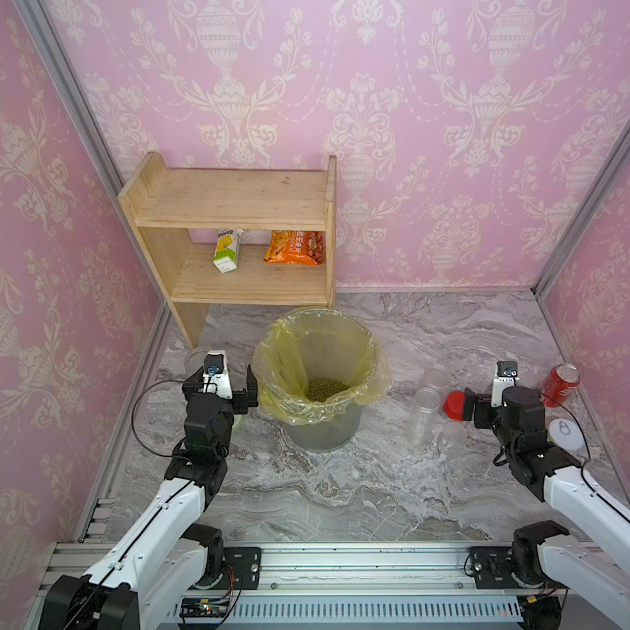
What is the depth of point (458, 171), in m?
0.952
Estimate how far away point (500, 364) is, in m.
0.755
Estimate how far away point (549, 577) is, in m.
0.626
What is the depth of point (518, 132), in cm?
88.3
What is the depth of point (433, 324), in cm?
115.0
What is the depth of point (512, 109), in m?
0.845
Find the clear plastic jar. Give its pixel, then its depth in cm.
(453, 435), 92.1 cm
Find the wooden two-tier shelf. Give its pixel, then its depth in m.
(213, 237), 0.992 m
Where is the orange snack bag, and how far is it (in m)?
(286, 247), 0.968 m
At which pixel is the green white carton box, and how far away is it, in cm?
(226, 258), 94.1 cm
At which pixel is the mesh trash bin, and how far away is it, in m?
(340, 434), 0.924 m
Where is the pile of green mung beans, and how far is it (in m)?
(321, 389), 0.981 m
